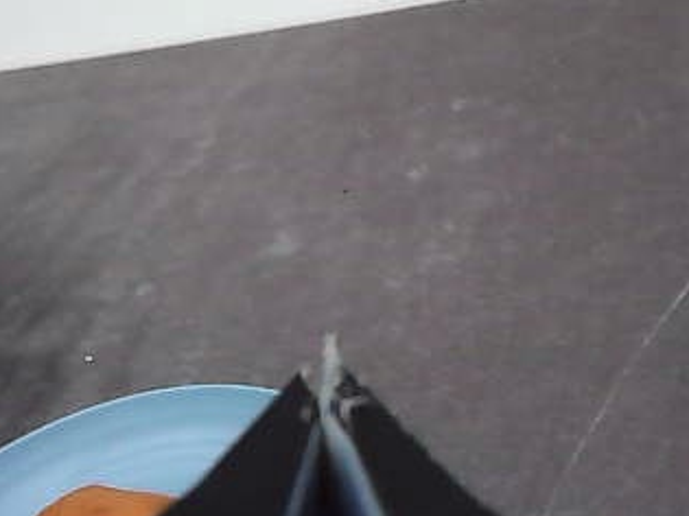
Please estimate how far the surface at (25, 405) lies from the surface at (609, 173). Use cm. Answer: 29.8
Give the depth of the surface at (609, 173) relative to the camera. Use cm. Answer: 49.3
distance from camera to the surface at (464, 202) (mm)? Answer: 500
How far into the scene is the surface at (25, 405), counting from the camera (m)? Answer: 0.438
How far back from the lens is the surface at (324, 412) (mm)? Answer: 115
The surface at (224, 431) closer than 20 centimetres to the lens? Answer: No.
